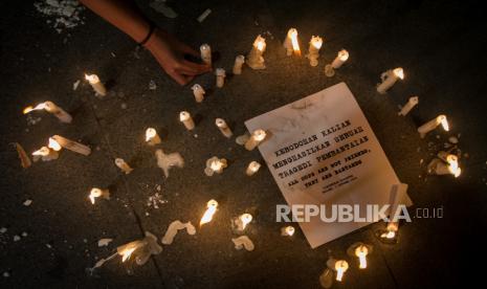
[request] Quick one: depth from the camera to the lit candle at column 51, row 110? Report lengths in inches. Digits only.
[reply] 35.0
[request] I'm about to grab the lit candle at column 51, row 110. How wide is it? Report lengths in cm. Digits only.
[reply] 2.1
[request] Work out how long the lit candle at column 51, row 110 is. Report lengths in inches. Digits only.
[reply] 3.6
